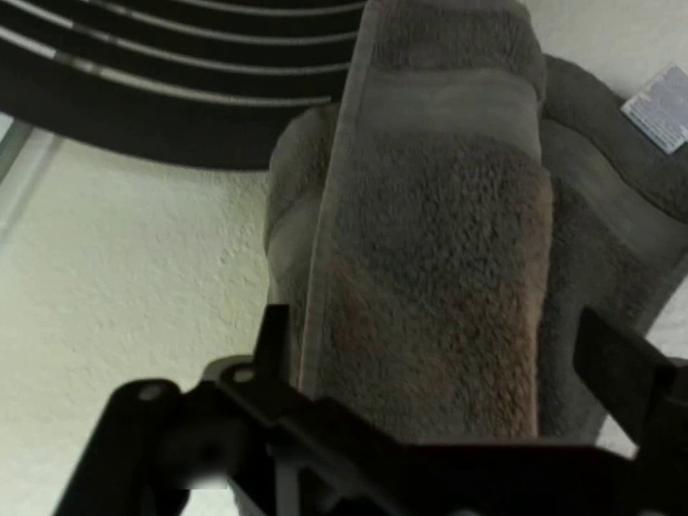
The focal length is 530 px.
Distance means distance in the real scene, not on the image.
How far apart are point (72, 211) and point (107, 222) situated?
0.164 feet

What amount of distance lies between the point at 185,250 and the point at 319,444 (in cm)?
41.0

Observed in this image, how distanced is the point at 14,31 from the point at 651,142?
1.562ft

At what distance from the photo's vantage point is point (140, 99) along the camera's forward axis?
16.23 inches

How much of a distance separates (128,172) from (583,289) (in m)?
0.44

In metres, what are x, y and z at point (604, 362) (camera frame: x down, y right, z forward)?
(0.029, 0.071, 0.145)

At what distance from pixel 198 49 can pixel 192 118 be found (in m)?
0.07

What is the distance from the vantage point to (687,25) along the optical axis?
448 mm

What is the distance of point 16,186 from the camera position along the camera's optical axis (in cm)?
56.7

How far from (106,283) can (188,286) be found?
8.6 centimetres

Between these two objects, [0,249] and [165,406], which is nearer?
[165,406]

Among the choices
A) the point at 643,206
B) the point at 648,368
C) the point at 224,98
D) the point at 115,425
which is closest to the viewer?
the point at 115,425

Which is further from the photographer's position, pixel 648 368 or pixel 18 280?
pixel 18 280

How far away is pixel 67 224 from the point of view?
52.2 cm

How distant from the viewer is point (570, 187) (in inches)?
12.99

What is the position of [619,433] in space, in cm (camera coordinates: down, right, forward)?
(10.7, 16.8, 32.3)

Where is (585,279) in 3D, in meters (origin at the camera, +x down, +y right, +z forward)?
(0.013, 0.140, 0.306)

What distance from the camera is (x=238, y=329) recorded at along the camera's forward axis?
41.8 centimetres

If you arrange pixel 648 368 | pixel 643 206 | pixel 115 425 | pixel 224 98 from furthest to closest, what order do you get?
1. pixel 224 98
2. pixel 643 206
3. pixel 648 368
4. pixel 115 425

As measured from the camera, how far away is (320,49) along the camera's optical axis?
426mm

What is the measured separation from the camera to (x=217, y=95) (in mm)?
422

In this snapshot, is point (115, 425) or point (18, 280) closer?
point (115, 425)

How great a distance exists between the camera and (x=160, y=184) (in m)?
0.52
